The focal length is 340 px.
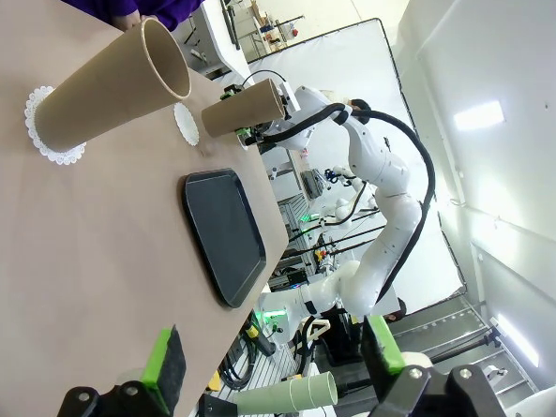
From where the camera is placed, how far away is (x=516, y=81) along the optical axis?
2.044 m

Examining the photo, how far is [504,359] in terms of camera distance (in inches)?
100.10

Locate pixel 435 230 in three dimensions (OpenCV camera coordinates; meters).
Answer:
(1.921, 0.272, 3.841)

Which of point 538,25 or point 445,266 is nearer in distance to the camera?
point 538,25

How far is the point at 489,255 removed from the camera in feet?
10.905

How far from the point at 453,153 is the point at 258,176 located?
3574mm

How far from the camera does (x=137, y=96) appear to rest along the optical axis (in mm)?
263

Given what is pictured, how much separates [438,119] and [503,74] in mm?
1856

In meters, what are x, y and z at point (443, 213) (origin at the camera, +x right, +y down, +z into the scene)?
(2.299, 0.063, 4.333)

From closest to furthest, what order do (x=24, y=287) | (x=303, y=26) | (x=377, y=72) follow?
(x=24, y=287) < (x=377, y=72) < (x=303, y=26)

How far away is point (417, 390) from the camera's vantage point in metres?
0.080

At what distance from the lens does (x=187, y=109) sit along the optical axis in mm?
726

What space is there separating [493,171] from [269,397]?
314.5 centimetres

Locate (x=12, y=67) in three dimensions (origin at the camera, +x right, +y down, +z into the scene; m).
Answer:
(-0.275, -0.147, 0.253)

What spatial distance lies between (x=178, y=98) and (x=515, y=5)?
262.1cm

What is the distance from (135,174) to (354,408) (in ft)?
10.661

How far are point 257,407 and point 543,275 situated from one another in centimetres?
273.5

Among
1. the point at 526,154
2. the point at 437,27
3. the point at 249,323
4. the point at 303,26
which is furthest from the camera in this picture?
the point at 303,26

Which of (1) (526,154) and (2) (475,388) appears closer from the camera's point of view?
(2) (475,388)

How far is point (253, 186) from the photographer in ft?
3.507

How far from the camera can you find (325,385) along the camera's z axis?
0.706m

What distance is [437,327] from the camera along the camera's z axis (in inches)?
150.59

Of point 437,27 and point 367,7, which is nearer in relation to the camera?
point 437,27
